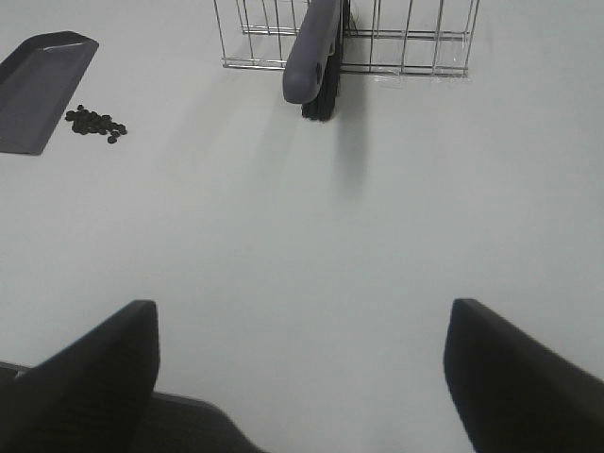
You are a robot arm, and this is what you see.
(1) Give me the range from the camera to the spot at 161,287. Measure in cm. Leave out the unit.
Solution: 40.2
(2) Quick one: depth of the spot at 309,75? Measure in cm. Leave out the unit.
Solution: 34.9
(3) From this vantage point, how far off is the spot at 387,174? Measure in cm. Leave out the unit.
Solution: 46.8
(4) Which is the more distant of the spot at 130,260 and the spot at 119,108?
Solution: spot at 119,108
